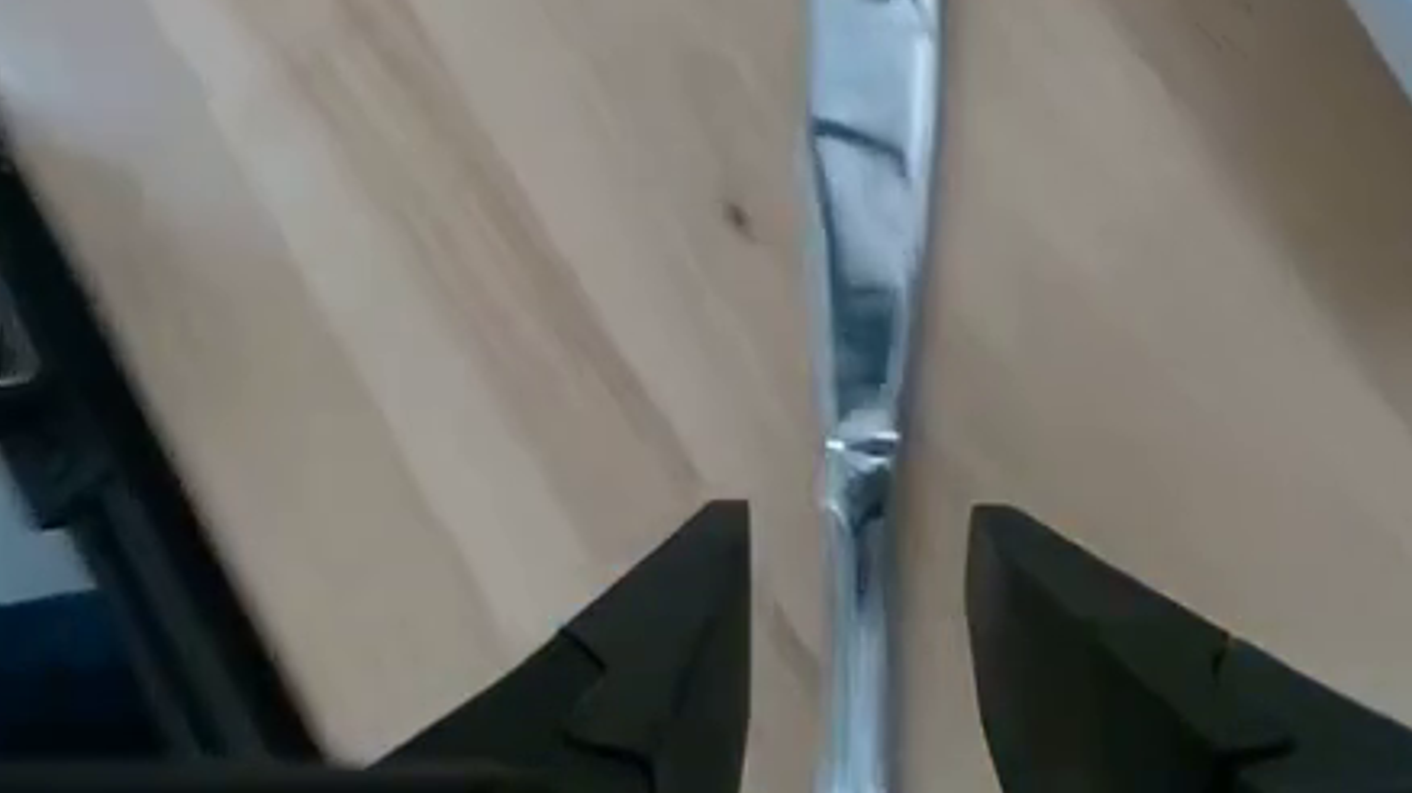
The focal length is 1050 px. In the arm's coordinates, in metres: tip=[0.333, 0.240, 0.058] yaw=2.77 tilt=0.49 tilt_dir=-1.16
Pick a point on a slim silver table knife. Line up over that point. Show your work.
Slim silver table knife: at (859, 275)
Spot straight below the gripper: (964, 483)
Gap right in the picture ≈ -0.016 m
Gap up in the picture ≈ 0.032 m
Picture right, in the arm's axes = (cos(yaw), sin(yaw)) = (cos(2.77), sin(2.77)) = (-0.932, 0.363)
Picture up, in the arm's axes = (-sin(yaw), cos(yaw)) = (-0.363, -0.932)
Move = gap right × picture right + gap up × picture up = -0.016 × (-0.932, 0.363) + 0.032 × (-0.363, -0.932) = (0.003, -0.036) m
Goal = tip + move = (0.333, 0.240) + (0.003, -0.036) = (0.336, 0.204) m
Length of the move = √(0.003² + (-0.036)²) = 0.036 m
Lined up to begin with (within 0.02 m)? 0.036 ≥ 0.02, so no
